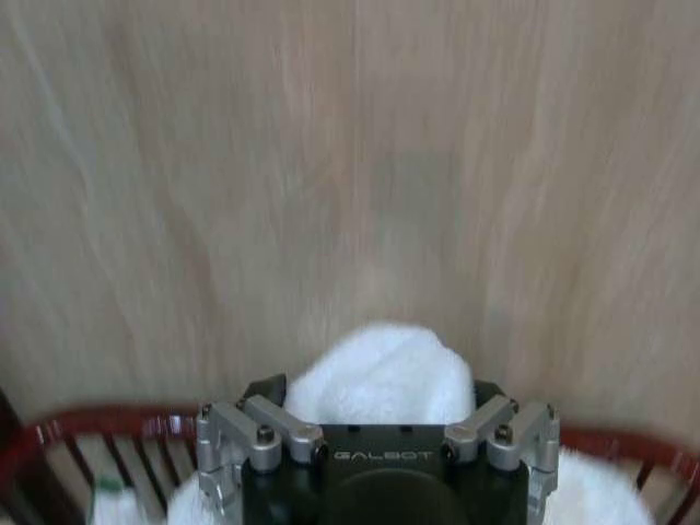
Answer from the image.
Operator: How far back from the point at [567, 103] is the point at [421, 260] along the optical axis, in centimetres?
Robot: 3.5
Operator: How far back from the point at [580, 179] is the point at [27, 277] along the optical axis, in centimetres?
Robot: 2.8
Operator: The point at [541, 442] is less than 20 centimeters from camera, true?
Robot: Yes.
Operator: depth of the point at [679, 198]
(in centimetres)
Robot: 17.0
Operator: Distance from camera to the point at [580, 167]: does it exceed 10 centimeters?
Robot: Yes.
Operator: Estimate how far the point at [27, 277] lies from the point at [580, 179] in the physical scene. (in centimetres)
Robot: 29.2
